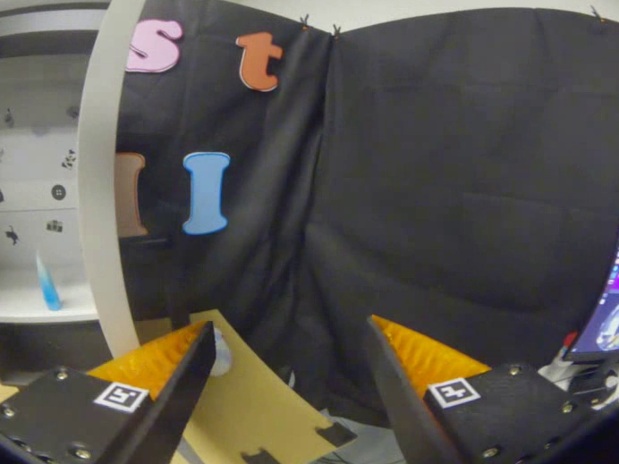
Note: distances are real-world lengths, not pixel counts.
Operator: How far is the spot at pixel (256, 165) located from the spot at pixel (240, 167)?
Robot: 7.6 cm
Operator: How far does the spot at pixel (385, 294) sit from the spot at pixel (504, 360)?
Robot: 53.4 cm
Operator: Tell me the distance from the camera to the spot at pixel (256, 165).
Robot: 112.6 cm
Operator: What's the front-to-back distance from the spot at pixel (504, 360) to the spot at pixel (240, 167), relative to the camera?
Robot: 37.1 cm
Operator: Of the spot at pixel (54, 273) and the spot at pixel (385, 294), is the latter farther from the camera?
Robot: yep
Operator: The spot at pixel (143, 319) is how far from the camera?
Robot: 98.7 cm
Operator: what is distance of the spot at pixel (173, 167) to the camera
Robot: 91.3 cm
